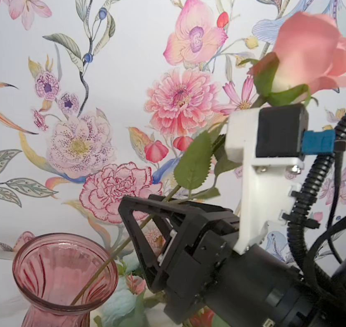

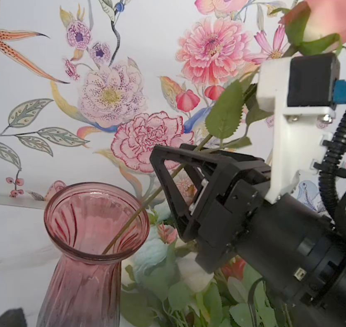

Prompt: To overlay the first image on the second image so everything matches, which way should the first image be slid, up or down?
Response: up

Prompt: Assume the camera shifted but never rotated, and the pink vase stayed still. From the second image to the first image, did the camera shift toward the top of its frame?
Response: yes

